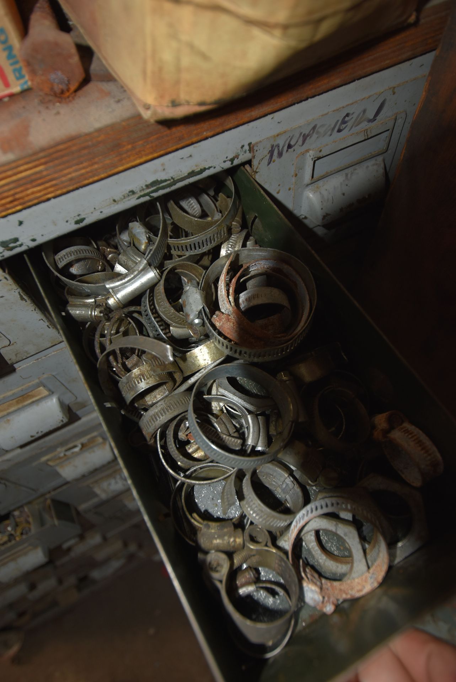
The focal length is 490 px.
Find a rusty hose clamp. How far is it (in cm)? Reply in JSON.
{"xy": [228, 307], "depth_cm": 22.2}
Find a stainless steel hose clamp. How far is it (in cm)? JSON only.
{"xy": [272, 390], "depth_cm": 22.1}
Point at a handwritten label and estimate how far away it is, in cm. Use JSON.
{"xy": [324, 130], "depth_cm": 24.4}
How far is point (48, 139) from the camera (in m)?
0.188
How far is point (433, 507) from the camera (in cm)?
20.7
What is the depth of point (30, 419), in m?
0.283
